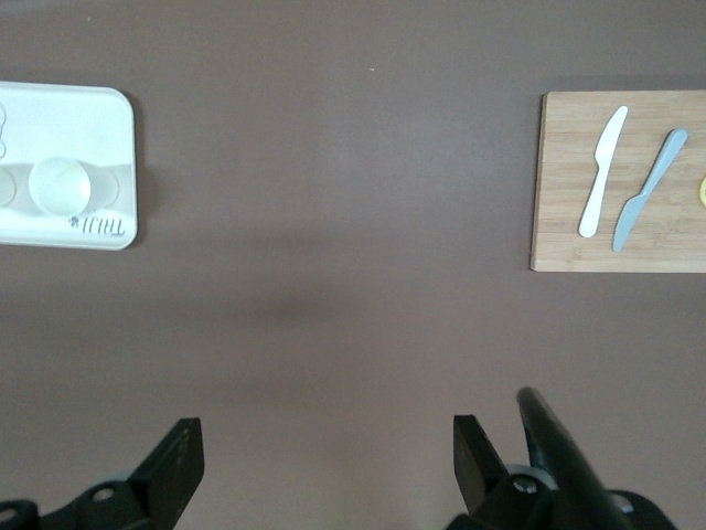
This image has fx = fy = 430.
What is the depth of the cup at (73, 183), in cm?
59.4
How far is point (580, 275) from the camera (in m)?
0.600
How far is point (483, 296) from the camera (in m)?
0.610
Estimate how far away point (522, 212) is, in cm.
58.9
